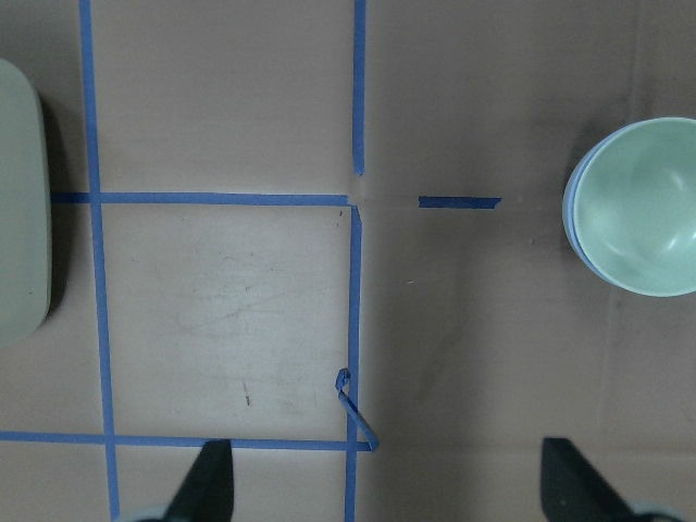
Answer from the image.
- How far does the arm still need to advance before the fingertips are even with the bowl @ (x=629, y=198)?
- About 292 mm, forward only.
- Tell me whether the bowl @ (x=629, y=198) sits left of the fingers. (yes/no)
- No
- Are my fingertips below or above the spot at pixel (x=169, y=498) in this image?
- The fingertips appear above the spot at pixel (x=169, y=498) in the image.
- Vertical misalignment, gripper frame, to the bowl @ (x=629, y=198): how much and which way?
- A correction of 84 mm up.
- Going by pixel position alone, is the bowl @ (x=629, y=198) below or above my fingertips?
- The bowl @ (x=629, y=198) appears above the fingertips in the image.
